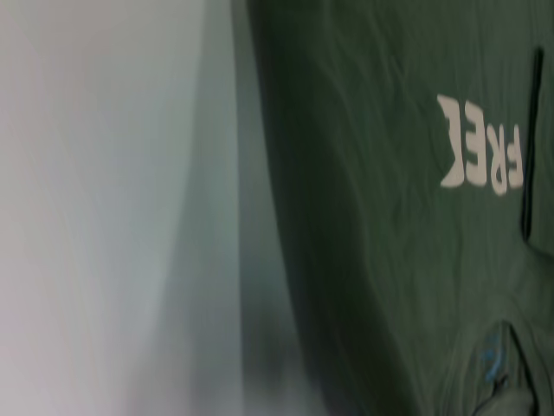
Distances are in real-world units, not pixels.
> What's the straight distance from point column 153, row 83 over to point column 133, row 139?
21 millimetres
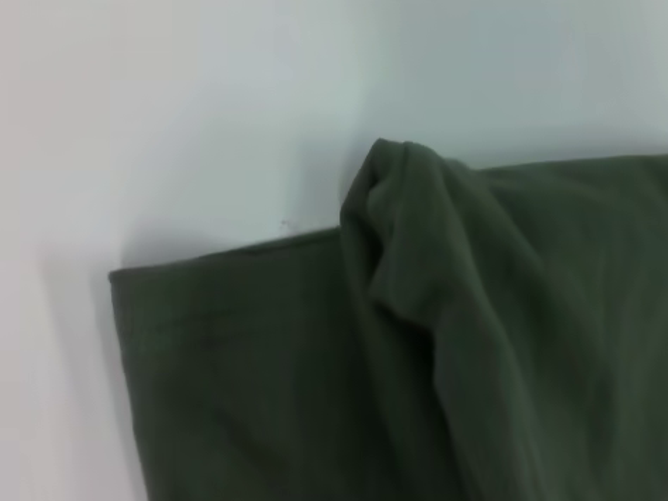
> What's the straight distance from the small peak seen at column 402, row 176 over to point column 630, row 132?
108 millimetres
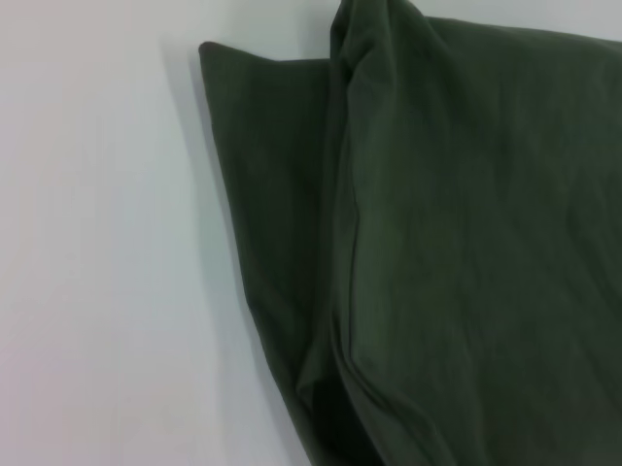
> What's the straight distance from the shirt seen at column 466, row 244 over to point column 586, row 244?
60 millimetres
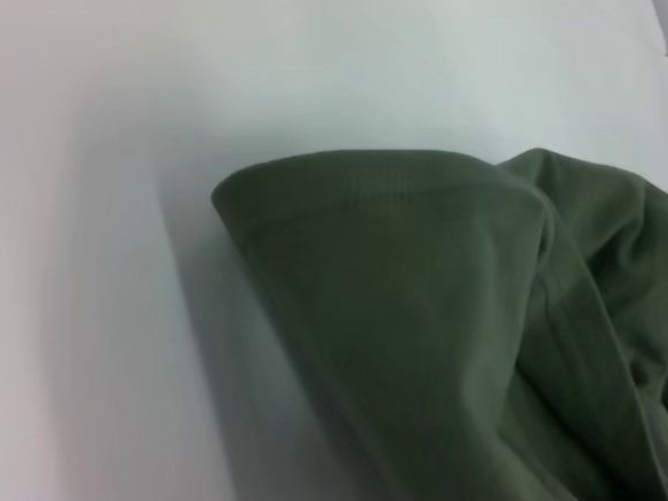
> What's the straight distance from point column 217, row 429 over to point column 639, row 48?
568 millimetres
